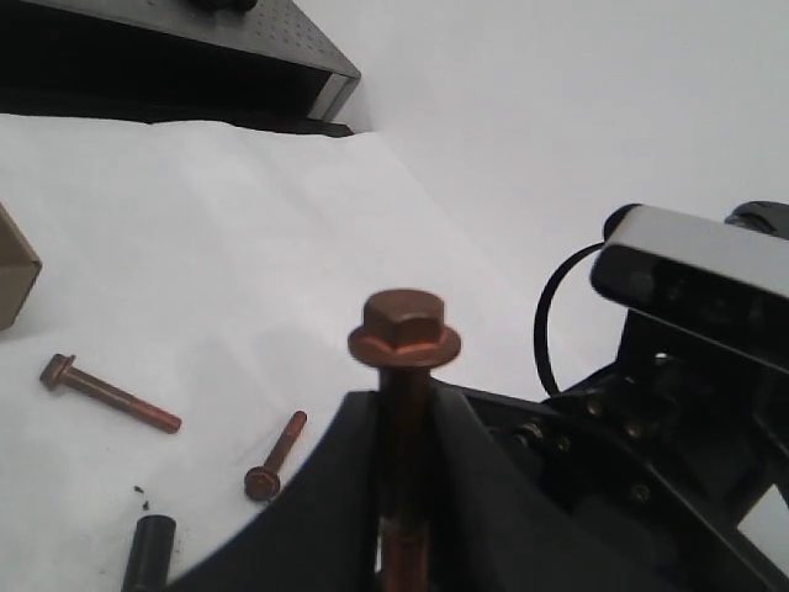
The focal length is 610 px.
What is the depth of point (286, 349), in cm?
43.8
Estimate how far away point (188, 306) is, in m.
0.409
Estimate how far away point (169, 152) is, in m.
0.523
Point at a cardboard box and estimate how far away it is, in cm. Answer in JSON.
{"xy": [20, 264], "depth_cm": 28.7}
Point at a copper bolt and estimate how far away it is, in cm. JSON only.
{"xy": [58, 373], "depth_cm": 30.6}
